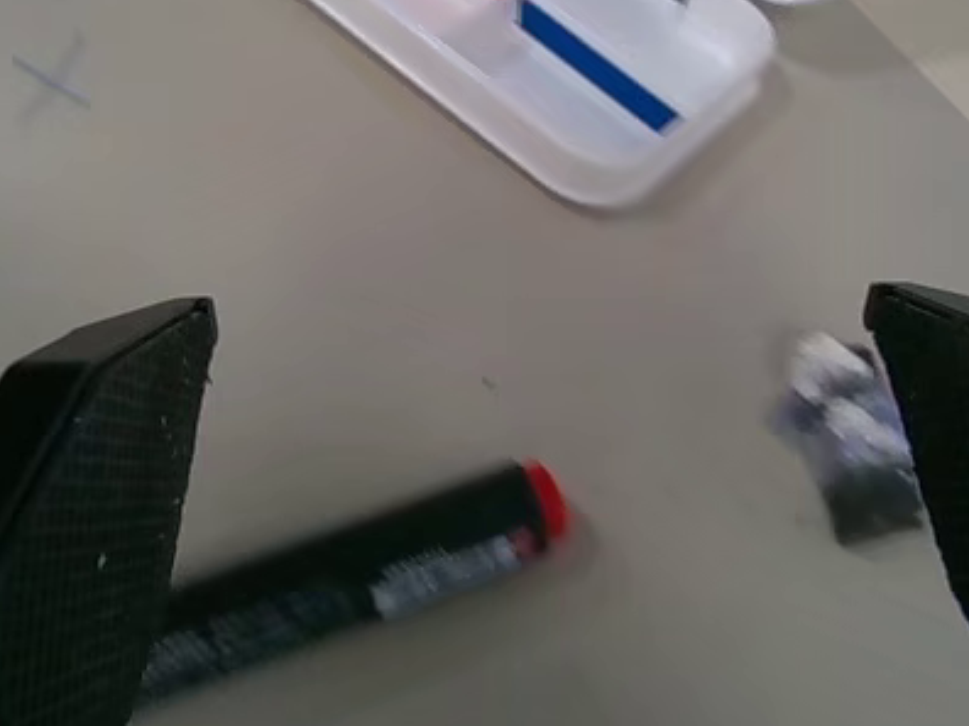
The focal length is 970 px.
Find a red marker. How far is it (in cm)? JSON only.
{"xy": [341, 575], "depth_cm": 16.6}
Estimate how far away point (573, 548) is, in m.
0.188
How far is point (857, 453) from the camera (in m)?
0.205
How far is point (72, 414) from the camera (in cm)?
6.9
